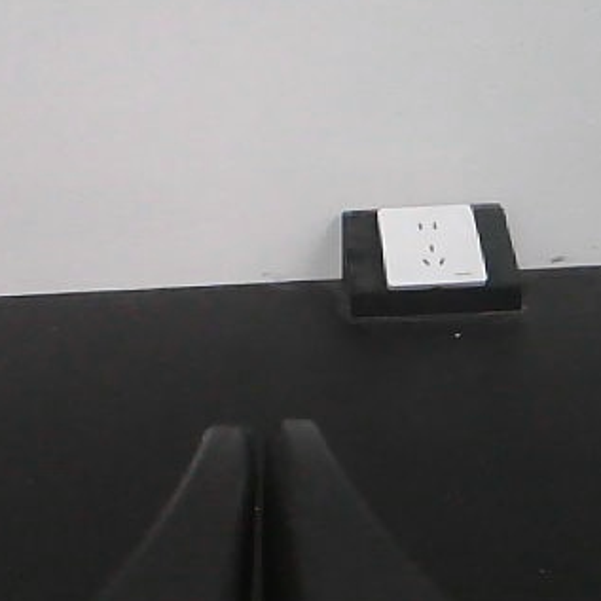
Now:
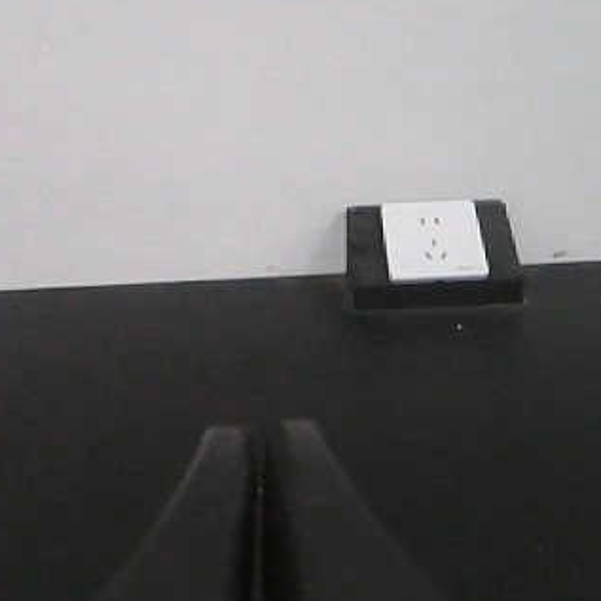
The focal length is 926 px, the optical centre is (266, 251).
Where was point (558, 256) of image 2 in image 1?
[557, 261]
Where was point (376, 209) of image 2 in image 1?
[372, 214]
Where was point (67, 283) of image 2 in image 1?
[59, 290]
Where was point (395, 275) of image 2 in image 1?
[392, 281]
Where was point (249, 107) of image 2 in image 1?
[244, 110]
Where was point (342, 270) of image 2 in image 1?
[338, 276]
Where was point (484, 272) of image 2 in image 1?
[482, 278]
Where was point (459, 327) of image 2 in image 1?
[458, 334]
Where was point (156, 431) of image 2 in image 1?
[150, 441]
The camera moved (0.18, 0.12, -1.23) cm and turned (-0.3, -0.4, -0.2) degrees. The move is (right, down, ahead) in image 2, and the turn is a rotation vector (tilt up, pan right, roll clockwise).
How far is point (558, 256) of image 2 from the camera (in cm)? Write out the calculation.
In image 1: (557, 261)
Lens distortion: small
Without the rotation = (557, 261) rotated by (0.3, 0.4, 0.2) degrees = (564, 257)
Disparity in x = 564 − 558 = 6 px, too small to triangulate
Estimated depth ≈ 89.8 cm
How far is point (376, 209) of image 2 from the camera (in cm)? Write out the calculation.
In image 1: (372, 214)
Lens distortion: small
Without the rotation = (372, 214) rotated by (0.3, 0.4, 0.2) degrees = (379, 209)
Disparity in x = 379 − 376 = 3 px, too small to triangulate
Estimated depth ≈ 85.9 cm
